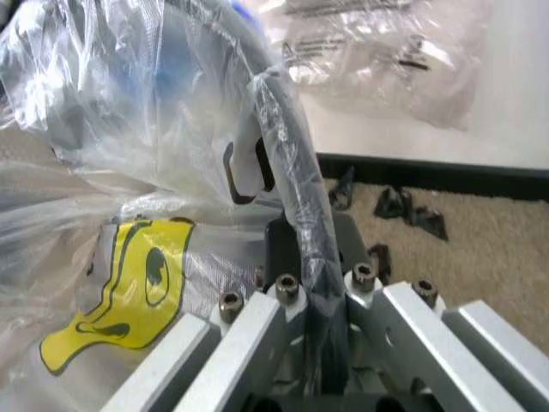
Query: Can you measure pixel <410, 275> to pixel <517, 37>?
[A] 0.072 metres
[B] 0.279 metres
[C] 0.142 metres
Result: [B] 0.279 metres
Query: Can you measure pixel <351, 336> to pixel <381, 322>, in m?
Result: 0.014 metres
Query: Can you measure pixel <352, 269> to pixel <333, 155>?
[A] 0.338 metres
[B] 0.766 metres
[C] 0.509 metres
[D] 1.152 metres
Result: [C] 0.509 metres
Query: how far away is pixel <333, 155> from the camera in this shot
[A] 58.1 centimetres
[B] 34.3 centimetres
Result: [A] 58.1 centimetres
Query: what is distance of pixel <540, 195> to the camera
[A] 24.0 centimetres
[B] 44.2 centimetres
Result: [B] 44.2 centimetres
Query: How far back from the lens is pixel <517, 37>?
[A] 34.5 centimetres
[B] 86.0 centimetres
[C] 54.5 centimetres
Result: [A] 34.5 centimetres
